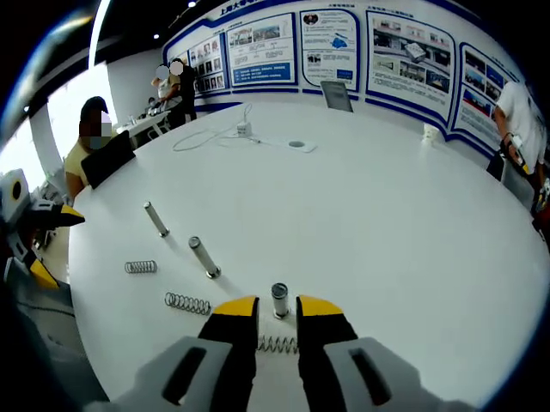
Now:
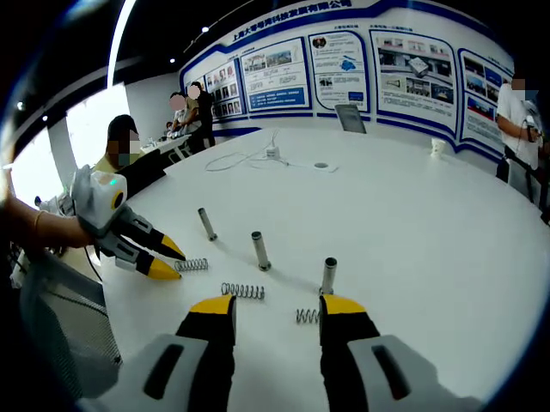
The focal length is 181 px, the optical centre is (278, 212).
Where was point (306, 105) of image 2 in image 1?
[291, 80]
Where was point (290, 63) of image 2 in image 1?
[278, 38]
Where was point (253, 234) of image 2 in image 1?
[193, 241]
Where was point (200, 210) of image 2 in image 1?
[147, 205]
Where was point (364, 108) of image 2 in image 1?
[353, 87]
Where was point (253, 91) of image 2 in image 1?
[237, 65]
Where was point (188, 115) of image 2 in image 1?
[168, 91]
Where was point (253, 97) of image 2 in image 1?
[237, 71]
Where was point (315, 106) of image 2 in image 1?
[301, 82]
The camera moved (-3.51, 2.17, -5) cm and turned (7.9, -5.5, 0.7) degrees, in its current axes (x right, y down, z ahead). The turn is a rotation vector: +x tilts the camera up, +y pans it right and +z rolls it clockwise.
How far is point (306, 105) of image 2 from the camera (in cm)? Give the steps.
Same point in image 1: (291, 80)
Lens distortion: too large to triangulate
Estimated depth ~ 205.5 cm
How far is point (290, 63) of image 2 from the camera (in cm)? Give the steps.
Same point in image 1: (278, 38)
Lens distortion: too large to triangulate
Estimated depth ~ 177.7 cm
